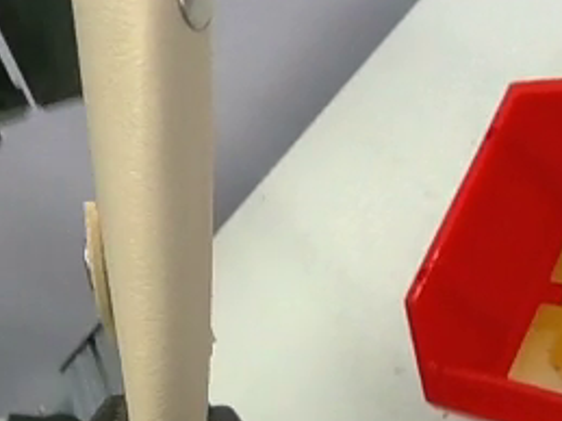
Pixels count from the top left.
**Which of the surface at [111, 33] and the surface at [367, 289] is the camera farther from?**
the surface at [367, 289]

**Along the viewing direction, how far away is the surface at [196, 400]? No need to be exact.**
111 millimetres

**At what distance from the camera does the surface at [333, 92] appear? No need to be exact.**
844 millimetres

**Camera-wise, the surface at [181, 313] or the surface at [458, 98], which is closer?**
the surface at [181, 313]

